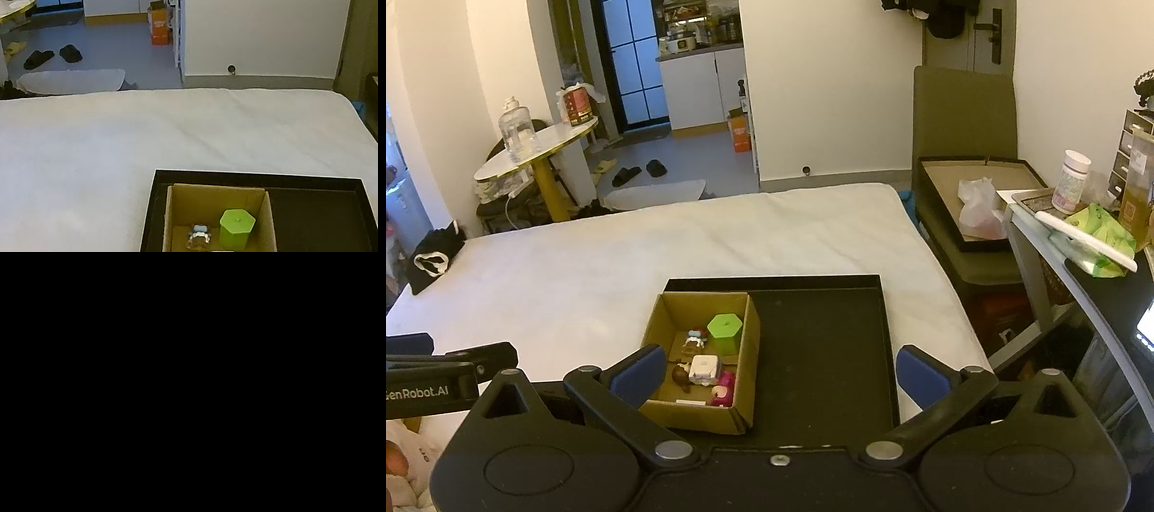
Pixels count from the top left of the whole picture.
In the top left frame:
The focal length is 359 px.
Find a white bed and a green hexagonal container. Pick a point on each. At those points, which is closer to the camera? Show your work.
White bed: at (13, 165), depth ≈ 72.8 cm
Green hexagonal container: at (236, 228), depth ≈ 52.5 cm
Depths: 52.5 < 72.8
Answer: green hexagonal container
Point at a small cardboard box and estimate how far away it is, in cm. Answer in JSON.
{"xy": [270, 237], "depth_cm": 47.5}
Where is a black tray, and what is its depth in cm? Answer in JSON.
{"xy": [325, 227], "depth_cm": 58.9}
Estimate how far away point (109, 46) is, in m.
2.346
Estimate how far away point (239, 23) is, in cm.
169.6
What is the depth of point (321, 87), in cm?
193.5
